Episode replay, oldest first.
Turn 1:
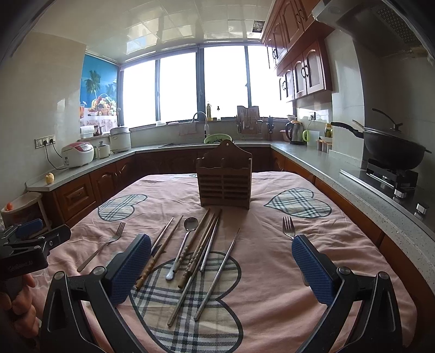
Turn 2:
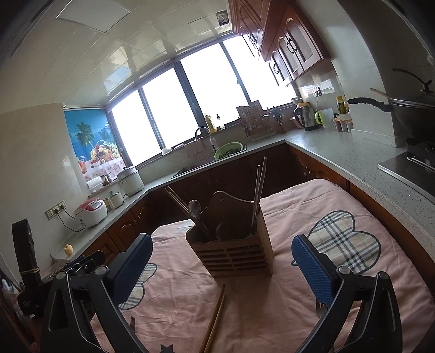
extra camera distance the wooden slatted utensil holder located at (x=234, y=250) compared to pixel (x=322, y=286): 0.22 m
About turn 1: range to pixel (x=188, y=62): 1.76 m
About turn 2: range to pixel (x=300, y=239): 0.10 m
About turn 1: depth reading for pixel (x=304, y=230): 0.32 m
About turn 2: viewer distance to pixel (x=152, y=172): 2.13 m
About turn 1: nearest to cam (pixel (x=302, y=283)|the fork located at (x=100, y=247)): pixel (x=302, y=283)
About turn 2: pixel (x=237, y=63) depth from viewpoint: 1.60 m
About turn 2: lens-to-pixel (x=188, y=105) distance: 1.87 m
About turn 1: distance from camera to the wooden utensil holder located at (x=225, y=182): 0.42 m
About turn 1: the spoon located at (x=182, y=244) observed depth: 0.30 m
